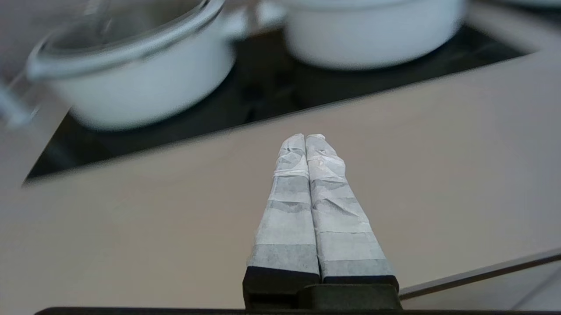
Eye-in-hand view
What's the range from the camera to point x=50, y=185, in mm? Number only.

404

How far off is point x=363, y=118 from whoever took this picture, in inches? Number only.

15.5

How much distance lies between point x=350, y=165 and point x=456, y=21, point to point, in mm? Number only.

349

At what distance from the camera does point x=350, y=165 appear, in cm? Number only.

33.9

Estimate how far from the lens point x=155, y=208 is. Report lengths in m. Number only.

0.342

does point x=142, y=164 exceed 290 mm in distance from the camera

Yes

